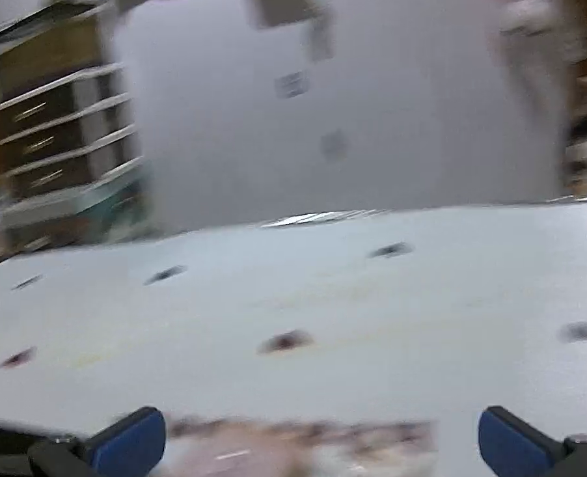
[request] the depth at the surface at x=417, y=73? Answer in a sentence.
[reply] The estimated depth of the surface at x=417, y=73 from the camera is 106.4 centimetres.
[request] how far is the surface at x=569, y=79 from the surface at x=369, y=443 in real life
Answer in a sentence.
[reply] The straight-line distance between the surface at x=369, y=443 and the surface at x=569, y=79 is 107.2 centimetres.
[request] Estimate the distance from the camera to the surface at x=295, y=119. Answer in a sentence.
[reply] From the look of it, the surface at x=295, y=119 is 117.9 centimetres from the camera.
[request] Please determine whether the surface at x=369, y=443 is closer to the camera than the surface at x=585, y=232. (yes/no)
[reply] yes
[request] Distance of the surface at x=395, y=73 from camera < 200 centimetres? (yes/no)
[reply] yes
[request] Looking at this photo, what's the depth of the surface at x=569, y=79? Answer in a sentence.
[reply] The distance from the camera to the surface at x=569, y=79 is 96.9 centimetres.
[request] Checking: how far is the surface at x=327, y=317 from my camera right now? Answer in a sentence.
[reply] The range from the camera to the surface at x=327, y=317 is 40.1 centimetres.
